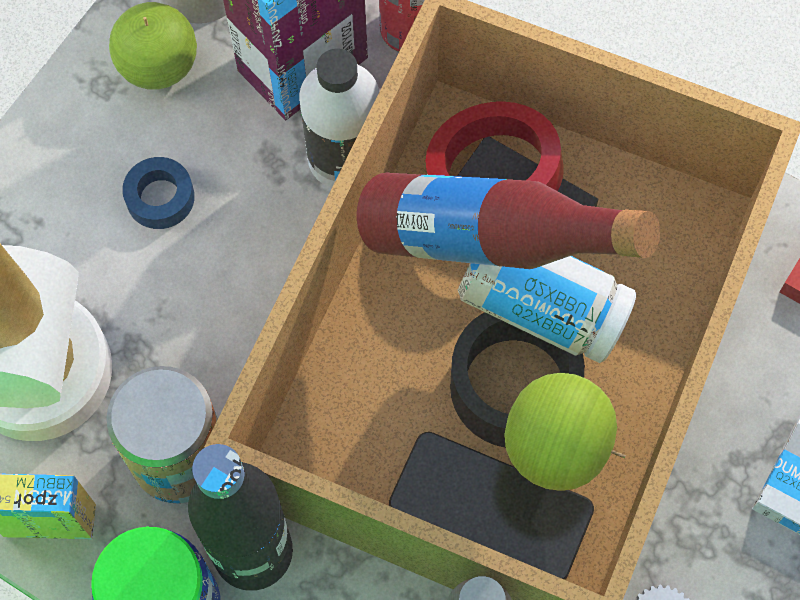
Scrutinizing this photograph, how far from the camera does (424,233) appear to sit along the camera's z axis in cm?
109.4

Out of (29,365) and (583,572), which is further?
(583,572)

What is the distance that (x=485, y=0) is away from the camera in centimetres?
224.9

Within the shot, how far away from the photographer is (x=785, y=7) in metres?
2.241

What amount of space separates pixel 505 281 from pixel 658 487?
0.181 m

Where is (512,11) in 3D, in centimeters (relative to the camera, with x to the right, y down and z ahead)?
(16.1, -41.2, 224.2)

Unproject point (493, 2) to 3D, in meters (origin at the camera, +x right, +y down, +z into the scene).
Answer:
(0.134, -0.426, 2.248)

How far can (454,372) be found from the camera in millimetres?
1168

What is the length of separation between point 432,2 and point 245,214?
22.9cm

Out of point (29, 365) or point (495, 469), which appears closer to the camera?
point (29, 365)

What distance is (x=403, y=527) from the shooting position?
1055 mm

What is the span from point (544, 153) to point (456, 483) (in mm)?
262

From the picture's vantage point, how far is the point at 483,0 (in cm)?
224.9

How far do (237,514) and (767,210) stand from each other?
0.443 m

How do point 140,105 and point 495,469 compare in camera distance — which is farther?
point 140,105

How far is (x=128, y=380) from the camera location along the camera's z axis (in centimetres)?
110.6

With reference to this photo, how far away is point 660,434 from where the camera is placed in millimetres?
1188
